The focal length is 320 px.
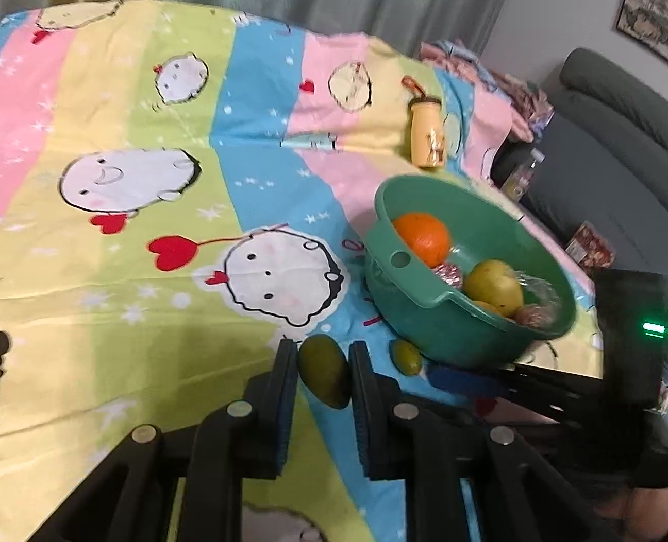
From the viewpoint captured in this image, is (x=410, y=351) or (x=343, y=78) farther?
(x=343, y=78)

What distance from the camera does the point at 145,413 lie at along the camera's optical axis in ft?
0.443

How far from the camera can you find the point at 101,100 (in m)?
0.289

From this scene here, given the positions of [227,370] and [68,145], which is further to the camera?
[68,145]

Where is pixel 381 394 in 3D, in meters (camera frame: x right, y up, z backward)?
(0.014, -0.037, -0.089)

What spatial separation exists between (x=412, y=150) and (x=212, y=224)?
0.429 meters

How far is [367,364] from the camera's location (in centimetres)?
10.4

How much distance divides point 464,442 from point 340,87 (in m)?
0.522

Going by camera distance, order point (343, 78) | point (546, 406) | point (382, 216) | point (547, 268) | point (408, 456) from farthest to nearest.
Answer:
point (343, 78), point (547, 268), point (382, 216), point (546, 406), point (408, 456)

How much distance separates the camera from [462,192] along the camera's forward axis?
1.051 feet

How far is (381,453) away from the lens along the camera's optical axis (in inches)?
2.70

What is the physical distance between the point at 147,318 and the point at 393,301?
16.8 cm

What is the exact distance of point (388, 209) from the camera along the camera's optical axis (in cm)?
28.2

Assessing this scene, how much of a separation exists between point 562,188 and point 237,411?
0.919 meters

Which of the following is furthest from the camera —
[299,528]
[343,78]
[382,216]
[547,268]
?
[343,78]

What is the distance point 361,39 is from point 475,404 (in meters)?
0.549

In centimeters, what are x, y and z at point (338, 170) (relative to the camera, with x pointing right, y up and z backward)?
(0.7, 13.8, -41.9)

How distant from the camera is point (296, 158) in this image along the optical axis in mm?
423

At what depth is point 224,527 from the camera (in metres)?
0.041

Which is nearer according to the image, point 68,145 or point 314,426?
point 314,426

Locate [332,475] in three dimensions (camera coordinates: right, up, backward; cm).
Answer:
(0.0, -11.2, -14.6)

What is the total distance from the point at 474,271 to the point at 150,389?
0.909ft

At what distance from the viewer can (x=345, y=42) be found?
43.7cm
